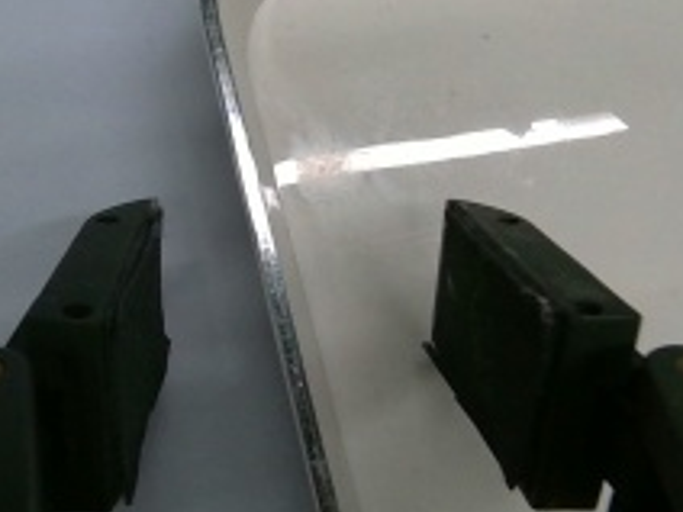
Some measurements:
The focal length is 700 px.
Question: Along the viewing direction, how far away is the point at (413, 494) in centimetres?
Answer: about 10.8 cm

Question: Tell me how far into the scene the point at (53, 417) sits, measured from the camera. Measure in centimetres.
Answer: about 6.7 cm

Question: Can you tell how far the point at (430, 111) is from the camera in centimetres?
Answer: about 12.9 cm

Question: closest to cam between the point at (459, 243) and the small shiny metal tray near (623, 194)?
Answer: the point at (459, 243)

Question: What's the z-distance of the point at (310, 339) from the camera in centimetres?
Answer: about 10.9 cm

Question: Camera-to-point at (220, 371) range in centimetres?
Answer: about 10.6 cm

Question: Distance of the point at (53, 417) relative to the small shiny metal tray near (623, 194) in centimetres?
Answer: about 10.7 cm

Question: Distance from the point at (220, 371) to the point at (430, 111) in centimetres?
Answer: about 6.0 cm

